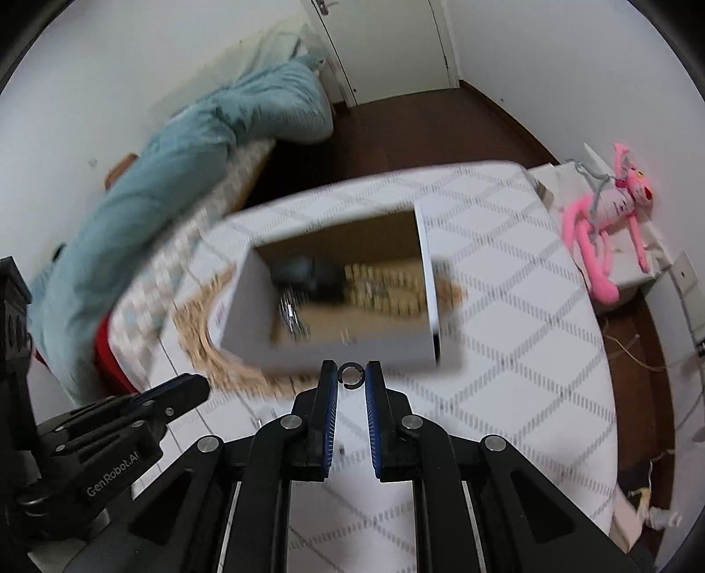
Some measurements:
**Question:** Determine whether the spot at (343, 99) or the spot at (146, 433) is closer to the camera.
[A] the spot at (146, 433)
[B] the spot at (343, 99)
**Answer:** A

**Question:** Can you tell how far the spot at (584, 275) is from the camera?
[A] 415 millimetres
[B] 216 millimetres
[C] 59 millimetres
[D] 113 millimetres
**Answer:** A

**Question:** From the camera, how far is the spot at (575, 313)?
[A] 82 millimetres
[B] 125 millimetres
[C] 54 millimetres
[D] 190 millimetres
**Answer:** D

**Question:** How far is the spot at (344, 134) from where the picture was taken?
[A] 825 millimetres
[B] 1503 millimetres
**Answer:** B

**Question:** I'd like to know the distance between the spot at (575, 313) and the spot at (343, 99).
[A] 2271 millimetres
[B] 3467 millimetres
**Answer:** A

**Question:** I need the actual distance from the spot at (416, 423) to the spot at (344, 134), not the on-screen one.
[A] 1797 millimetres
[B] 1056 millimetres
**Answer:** A

